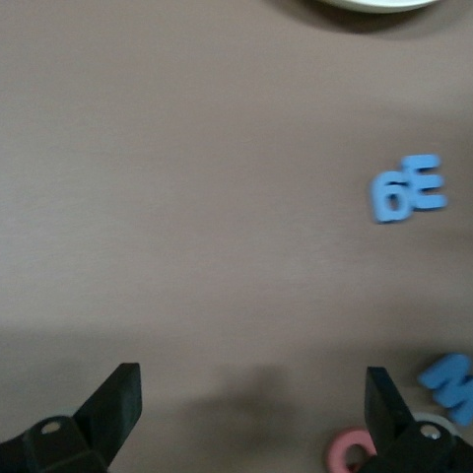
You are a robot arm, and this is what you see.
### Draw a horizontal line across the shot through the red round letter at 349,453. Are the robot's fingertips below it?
no

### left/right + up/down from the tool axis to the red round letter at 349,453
5.3 centimeters to the right, 6.9 centimeters down

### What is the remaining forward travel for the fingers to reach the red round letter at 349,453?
5.5 centimeters

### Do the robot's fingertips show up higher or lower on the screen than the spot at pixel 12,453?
higher

